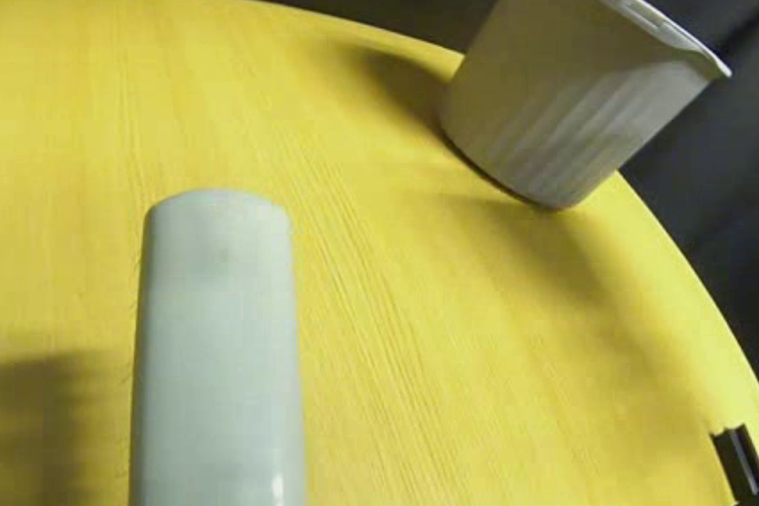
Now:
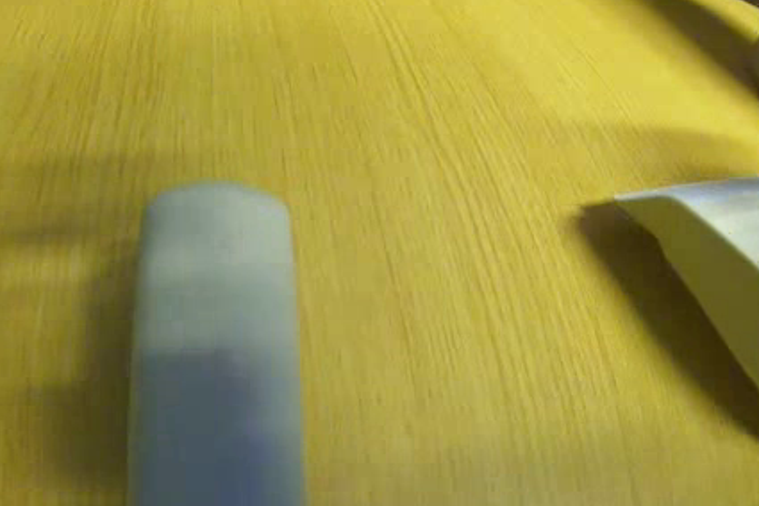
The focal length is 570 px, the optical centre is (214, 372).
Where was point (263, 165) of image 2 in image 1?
[16, 167]
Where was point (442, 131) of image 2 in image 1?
[137, 151]
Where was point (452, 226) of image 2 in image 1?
[129, 202]
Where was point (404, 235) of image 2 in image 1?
[96, 206]
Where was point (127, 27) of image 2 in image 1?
out of view
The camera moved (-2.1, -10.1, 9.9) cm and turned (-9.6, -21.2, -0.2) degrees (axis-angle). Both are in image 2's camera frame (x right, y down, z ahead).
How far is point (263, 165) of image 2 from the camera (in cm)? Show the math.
Same point in image 1: (16, 167)
Lens distortion: too large to triangulate
Depth ≈ 19.8 cm
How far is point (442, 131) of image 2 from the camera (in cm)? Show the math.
Same point in image 1: (137, 151)
Lens distortion: too large to triangulate
Depth ≈ 19.9 cm
